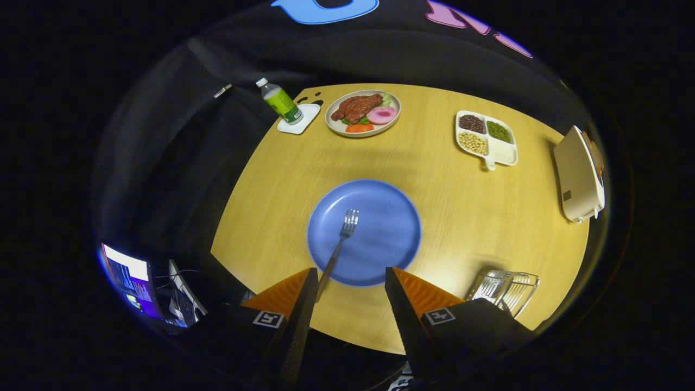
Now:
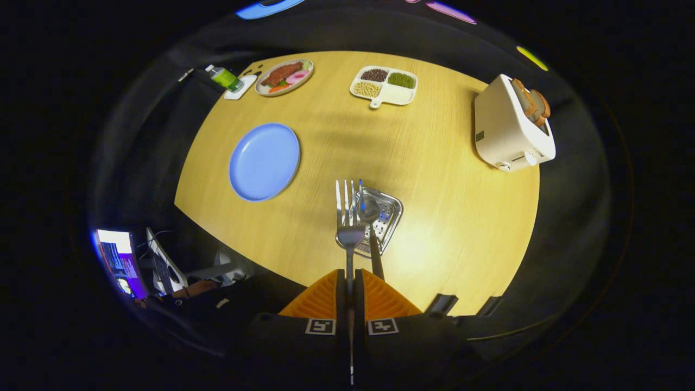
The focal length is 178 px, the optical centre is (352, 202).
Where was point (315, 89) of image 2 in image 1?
[411, 136]
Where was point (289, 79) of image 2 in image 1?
[371, 116]
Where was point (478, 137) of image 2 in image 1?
[565, 196]
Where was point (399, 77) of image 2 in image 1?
[496, 128]
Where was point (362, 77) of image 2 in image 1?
[462, 125]
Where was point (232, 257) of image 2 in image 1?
hidden
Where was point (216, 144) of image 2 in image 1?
[274, 192]
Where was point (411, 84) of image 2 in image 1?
[509, 138]
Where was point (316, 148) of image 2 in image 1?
[435, 218]
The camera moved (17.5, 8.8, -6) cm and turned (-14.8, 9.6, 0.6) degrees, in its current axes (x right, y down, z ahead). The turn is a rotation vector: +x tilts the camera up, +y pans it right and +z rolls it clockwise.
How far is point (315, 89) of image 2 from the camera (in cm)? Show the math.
Match in image 1: (411, 136)
Lens distortion: too large to triangulate
Depth ≈ 38.7 cm
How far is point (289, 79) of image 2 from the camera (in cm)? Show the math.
Match in image 1: (371, 116)
Lens distortion: too large to triangulate
Depth ≈ 39.0 cm
